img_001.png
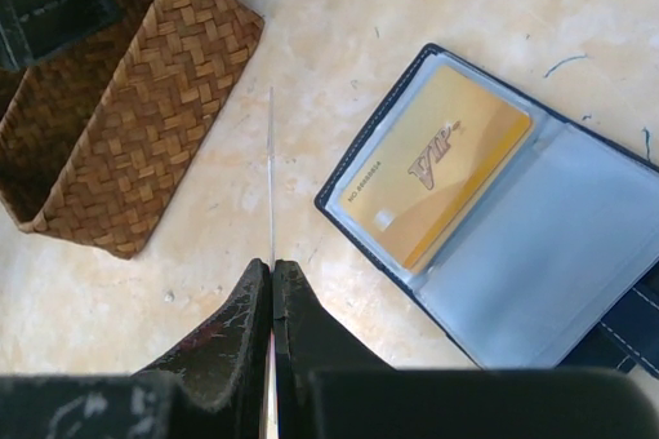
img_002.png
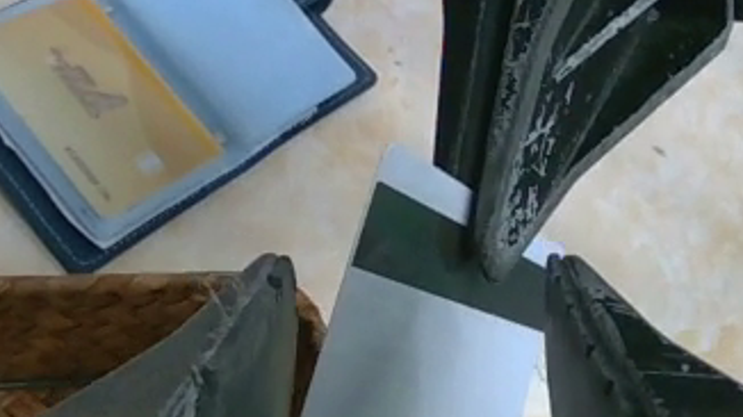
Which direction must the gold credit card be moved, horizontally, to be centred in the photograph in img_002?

right

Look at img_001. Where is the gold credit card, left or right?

right

